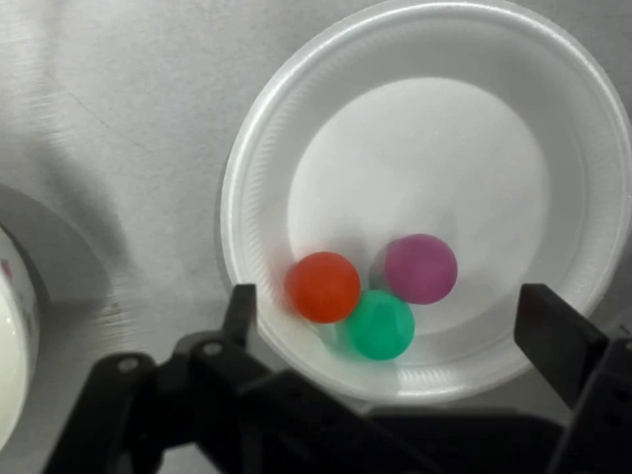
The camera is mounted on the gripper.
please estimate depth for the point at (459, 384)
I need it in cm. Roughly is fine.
28 cm
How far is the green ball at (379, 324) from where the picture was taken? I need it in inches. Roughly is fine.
10 in
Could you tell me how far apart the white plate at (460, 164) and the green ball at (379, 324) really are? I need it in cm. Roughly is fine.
10 cm
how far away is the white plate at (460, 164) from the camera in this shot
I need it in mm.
278 mm
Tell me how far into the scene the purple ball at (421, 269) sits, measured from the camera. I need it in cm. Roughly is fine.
26 cm
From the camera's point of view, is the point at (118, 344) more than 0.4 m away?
no
